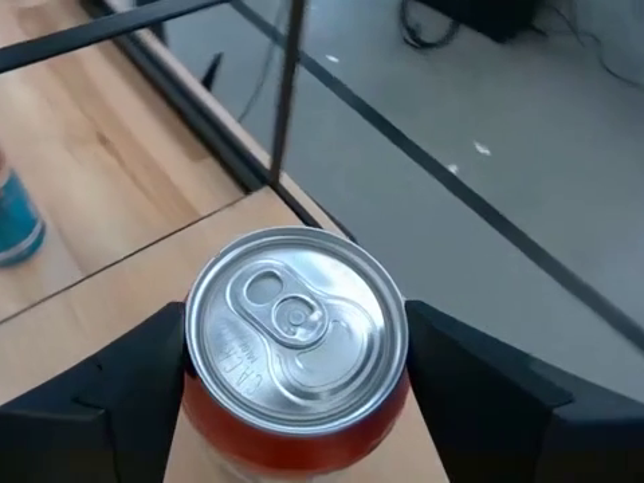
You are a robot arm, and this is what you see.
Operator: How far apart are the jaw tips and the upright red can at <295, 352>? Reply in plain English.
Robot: The straight-line distance between the gripper tips and the upright red can at <295, 352> is 0.01 m.
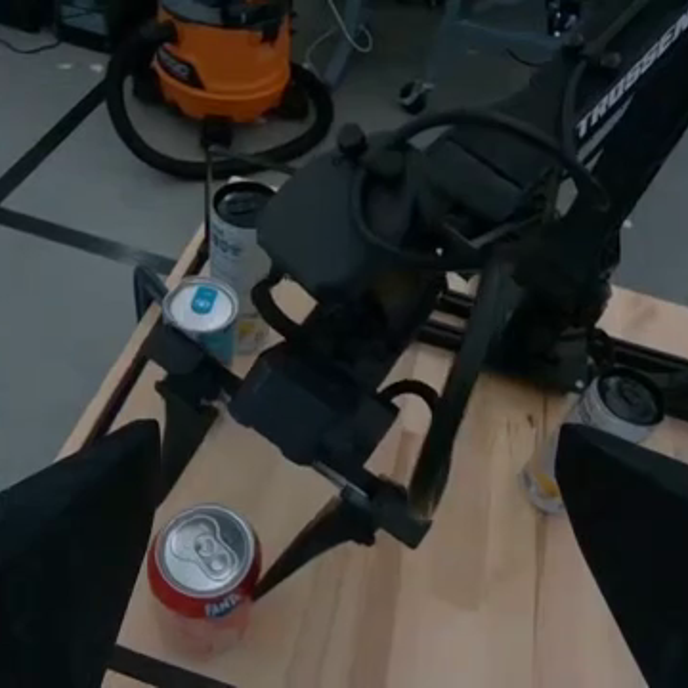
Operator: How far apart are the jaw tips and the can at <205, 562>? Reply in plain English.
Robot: The straight-line distance between the gripper tips and the can at <205, 562> is 0.26 m.
